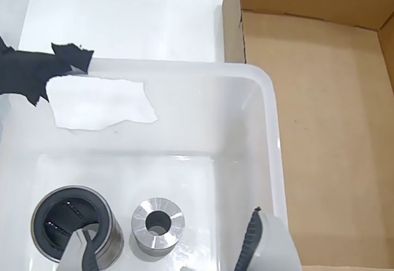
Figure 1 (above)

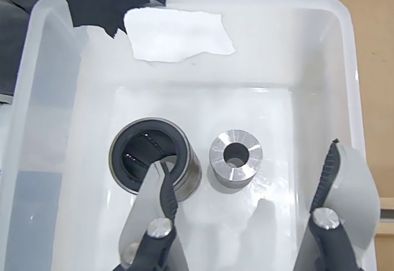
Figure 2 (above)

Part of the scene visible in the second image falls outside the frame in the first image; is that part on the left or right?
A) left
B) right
A
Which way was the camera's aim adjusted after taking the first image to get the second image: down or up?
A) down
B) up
A
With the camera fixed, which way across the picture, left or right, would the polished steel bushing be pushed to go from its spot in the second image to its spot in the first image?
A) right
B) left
B
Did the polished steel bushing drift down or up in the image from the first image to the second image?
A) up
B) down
A
